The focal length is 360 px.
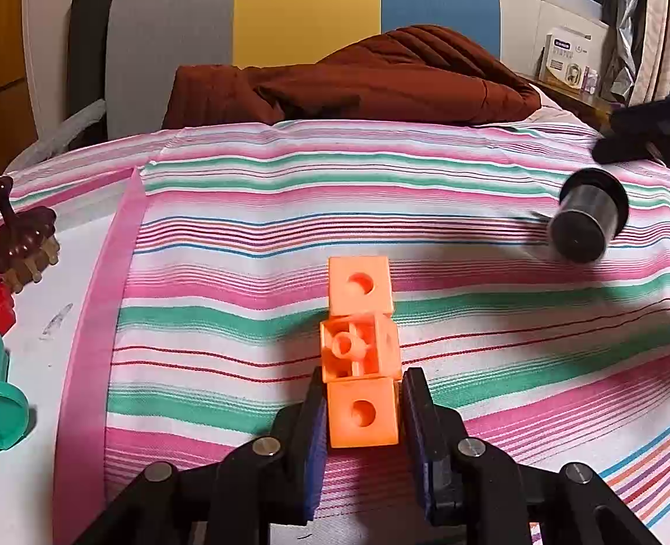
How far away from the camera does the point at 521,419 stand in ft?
0.37

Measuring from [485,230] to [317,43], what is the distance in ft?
2.62

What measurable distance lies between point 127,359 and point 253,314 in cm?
6.3

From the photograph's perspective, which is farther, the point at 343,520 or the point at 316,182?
the point at 316,182

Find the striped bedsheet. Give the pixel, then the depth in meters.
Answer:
[485, 297], 0.166 meters

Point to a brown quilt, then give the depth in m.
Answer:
[357,81], 0.385 m

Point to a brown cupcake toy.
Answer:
(20, 244)

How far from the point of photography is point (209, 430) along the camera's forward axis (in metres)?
0.11

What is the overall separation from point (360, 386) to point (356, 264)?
0.04 meters

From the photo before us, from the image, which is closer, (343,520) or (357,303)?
(343,520)

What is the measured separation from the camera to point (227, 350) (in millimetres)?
144

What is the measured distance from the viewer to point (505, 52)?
1.06 meters

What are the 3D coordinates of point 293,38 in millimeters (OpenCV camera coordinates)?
(-116, -590, 761)

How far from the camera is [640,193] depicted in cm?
32.4

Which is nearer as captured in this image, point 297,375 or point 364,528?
point 364,528

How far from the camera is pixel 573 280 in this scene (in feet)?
0.60

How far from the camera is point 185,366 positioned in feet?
0.44

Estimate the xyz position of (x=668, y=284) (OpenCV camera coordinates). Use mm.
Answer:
(251, 6, 182)

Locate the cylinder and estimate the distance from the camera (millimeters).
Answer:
(587, 215), 164 millimeters

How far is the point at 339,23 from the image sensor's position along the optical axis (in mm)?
754

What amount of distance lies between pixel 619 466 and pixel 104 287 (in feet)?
0.75
